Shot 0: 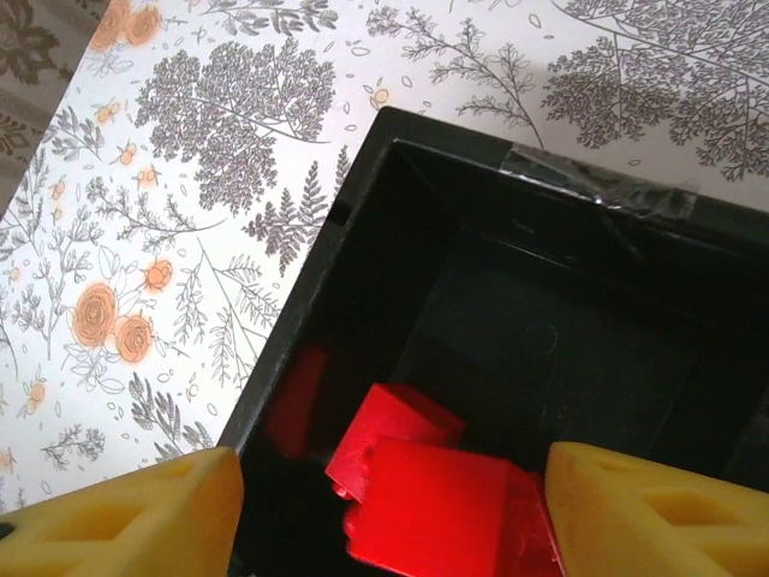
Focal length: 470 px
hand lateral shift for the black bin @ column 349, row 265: 12 mm left
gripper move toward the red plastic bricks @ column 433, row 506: 11 mm right, 34 mm down, 19 mm forward
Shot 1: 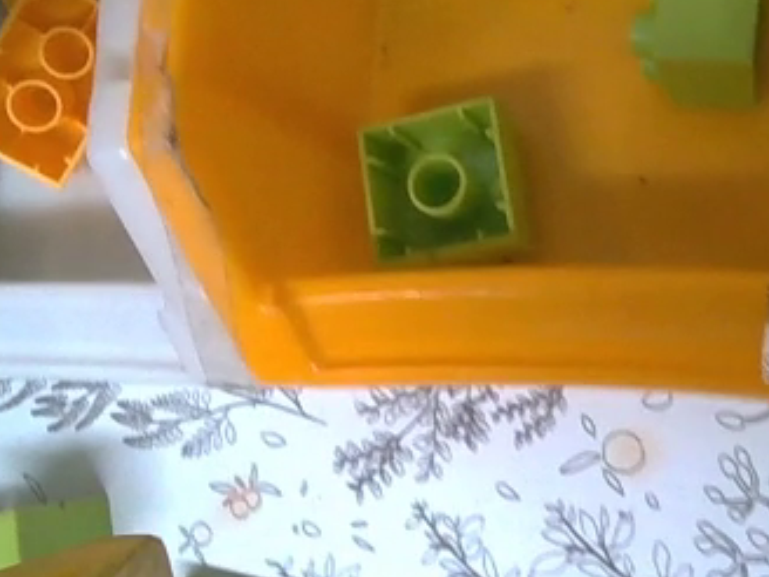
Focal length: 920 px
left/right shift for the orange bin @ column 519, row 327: 7 mm right
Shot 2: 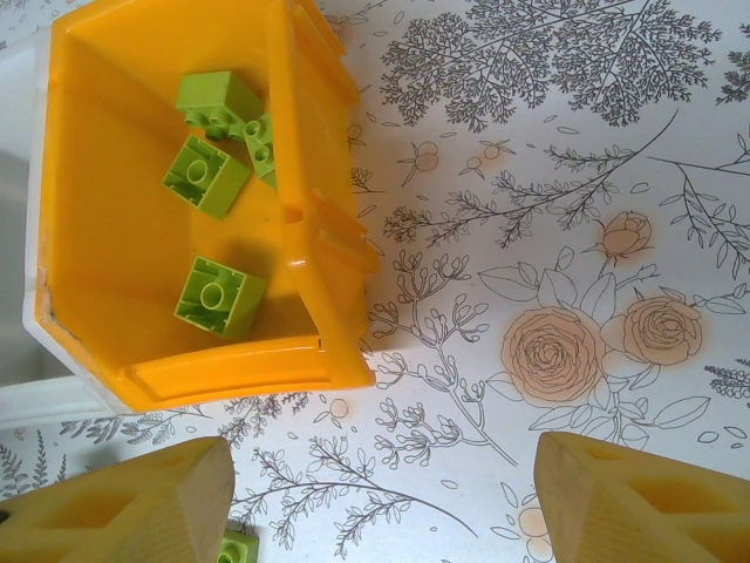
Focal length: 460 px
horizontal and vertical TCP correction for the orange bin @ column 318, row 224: 21 mm left, 24 mm up
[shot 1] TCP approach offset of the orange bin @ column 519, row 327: 75 mm
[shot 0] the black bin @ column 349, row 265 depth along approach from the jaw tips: 62 mm
